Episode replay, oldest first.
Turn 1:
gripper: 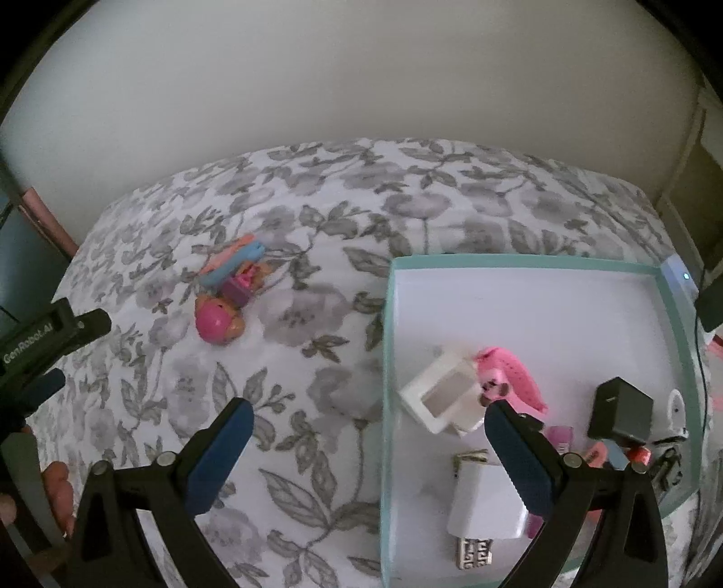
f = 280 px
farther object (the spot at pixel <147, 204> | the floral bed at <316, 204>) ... spot at pixel <147, 204>
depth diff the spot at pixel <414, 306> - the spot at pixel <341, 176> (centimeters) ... -10
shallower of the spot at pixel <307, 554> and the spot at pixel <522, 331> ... spot at pixel <307, 554>
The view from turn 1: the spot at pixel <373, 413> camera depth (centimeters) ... 19
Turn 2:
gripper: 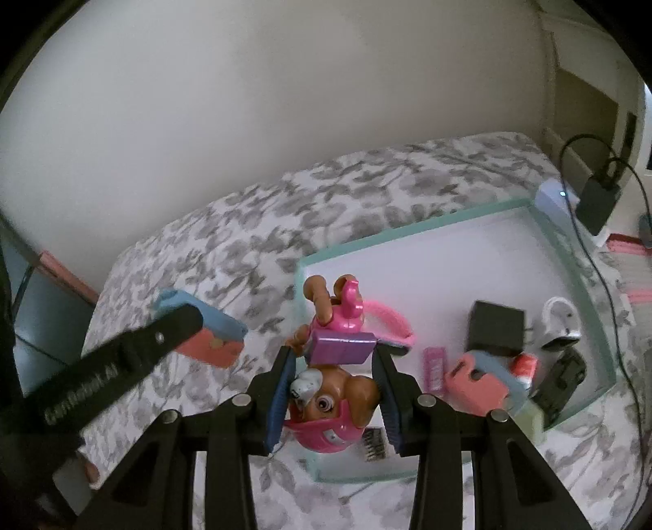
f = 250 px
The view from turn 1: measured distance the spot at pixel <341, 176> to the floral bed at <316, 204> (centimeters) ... 6
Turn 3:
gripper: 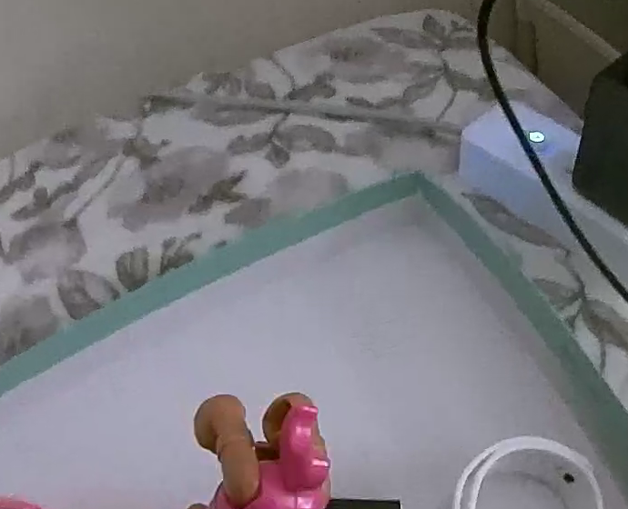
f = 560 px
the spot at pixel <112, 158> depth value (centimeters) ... 36
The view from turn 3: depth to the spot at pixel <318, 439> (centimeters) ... 10
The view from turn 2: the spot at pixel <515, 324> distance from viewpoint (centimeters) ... 17
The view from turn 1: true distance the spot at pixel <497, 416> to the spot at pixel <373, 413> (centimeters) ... 11
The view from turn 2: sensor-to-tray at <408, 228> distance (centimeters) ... 26
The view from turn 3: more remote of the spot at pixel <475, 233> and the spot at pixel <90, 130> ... spot at pixel <90, 130>
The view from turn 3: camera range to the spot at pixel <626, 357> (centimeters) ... 21
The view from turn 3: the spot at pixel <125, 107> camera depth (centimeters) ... 40
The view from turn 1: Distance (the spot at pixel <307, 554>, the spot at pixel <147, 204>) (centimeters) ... 64
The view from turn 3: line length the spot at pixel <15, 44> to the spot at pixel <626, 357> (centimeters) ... 46
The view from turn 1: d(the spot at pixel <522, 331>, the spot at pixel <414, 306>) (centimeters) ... 9
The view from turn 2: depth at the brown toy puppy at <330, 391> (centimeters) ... 10
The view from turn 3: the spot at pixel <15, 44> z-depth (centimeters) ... 39
